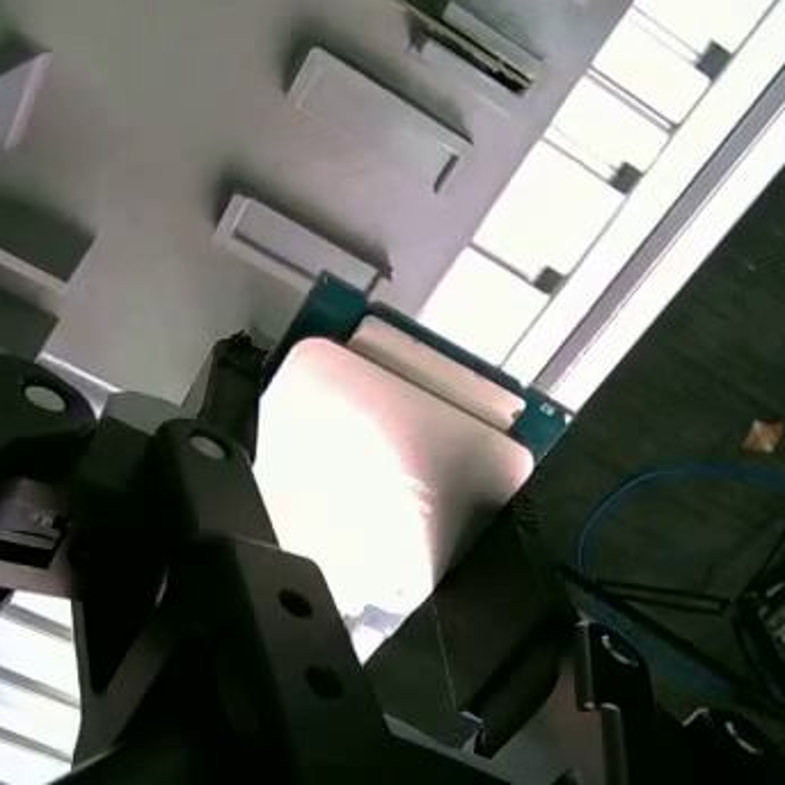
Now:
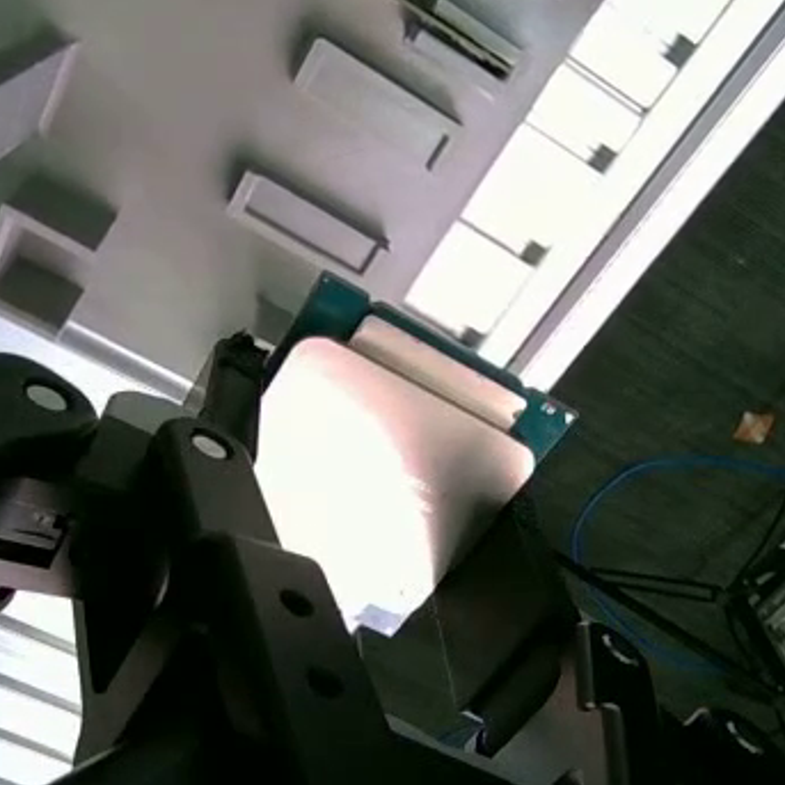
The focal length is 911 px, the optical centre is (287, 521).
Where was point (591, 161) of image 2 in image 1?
[613, 181]
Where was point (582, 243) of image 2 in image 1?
[603, 269]
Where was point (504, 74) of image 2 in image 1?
[520, 87]
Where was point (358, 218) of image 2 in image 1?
[358, 244]
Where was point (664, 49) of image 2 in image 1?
[696, 58]
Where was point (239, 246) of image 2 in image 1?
[227, 273]
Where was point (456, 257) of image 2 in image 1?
[465, 285]
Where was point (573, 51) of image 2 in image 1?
[596, 61]
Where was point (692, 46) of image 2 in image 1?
[727, 56]
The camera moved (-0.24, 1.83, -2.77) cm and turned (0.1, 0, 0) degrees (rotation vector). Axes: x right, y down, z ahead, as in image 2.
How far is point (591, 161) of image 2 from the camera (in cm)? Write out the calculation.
In image 1: (613, 181)
Lens distortion: small
Corrected for the turn = (613, 181) rotated by (-0.1, 0, 0) degrees = (613, 183)
Disparity in x = 613 − 591 = 22 px
Pixels from centre = 613 − 287 = 326 px
Depth = (focal length × move right − pixels from centre × move ahead) / disparity = (911 × (-0.24) − 326 × (-2.77)) / 22 = (-218.64 − (-903.02)) / 22 = 684.38 / 22 = 31.1 cm
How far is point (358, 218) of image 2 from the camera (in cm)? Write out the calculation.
In image 1: (358, 244)
Lens distortion: small
Corrected for the turn = (358, 244) rotated by (-0.1, 0, 0) degrees = (358, 246)
Disparity in y = 246 − 218 = 28 px
Pixels from centre = 246 − 521 = -275 px
Depth = (focal length × move down − pixels from centre × move ahead) / disparity = (911 × 1.83 − (-275) × (-2.77)) / 28 = (1667.13 − 761.75) / 28 = 905.38 / 28 = 32.3 cm
